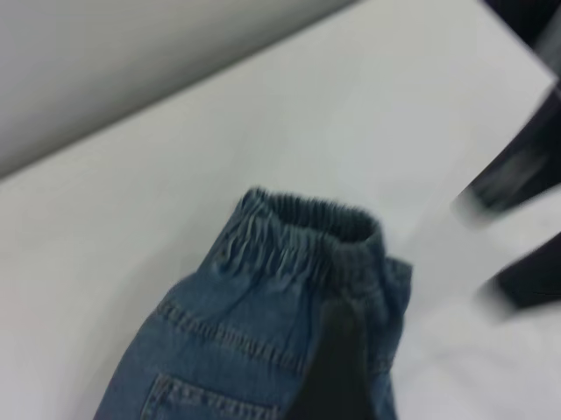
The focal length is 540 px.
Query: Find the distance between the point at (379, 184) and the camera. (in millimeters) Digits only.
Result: 522
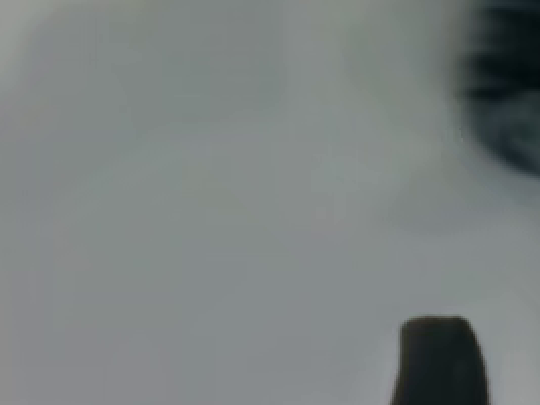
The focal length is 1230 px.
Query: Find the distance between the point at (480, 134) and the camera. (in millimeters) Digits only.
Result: 189
